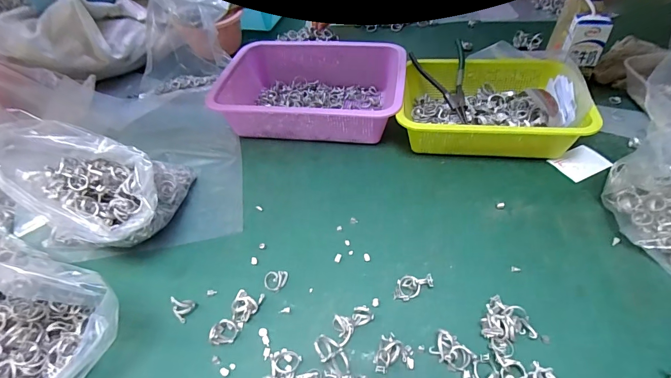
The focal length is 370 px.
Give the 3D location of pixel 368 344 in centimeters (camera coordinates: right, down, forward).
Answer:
(3.3, 15.6, 37.3)

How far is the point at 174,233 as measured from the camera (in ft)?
1.64

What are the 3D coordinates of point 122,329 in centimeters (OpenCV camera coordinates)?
(-22.3, 14.7, 39.0)

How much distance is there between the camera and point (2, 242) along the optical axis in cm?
46.1

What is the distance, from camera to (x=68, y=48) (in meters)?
0.71

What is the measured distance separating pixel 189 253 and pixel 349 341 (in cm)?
23.6

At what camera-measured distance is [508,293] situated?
1.316ft

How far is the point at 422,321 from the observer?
385 mm

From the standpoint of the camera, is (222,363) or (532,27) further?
(532,27)

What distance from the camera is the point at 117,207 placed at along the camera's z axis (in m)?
0.42

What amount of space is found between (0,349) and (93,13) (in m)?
0.62

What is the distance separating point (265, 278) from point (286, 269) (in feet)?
0.09

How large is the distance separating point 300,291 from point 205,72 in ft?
1.76

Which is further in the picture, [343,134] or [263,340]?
[343,134]

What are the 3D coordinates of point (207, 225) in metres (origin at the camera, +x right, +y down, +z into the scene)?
(-0.174, 0.050, 0.504)

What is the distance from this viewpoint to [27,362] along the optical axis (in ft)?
1.11

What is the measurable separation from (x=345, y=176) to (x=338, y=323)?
0.23 meters

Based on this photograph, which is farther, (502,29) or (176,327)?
(502,29)

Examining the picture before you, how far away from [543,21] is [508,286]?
0.62 metres

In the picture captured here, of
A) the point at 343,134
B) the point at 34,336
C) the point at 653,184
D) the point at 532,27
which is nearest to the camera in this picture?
the point at 34,336

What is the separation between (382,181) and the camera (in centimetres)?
53.4

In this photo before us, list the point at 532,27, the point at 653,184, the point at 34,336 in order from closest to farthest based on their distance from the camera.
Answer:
the point at 34,336, the point at 653,184, the point at 532,27

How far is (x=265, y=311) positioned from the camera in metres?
0.41
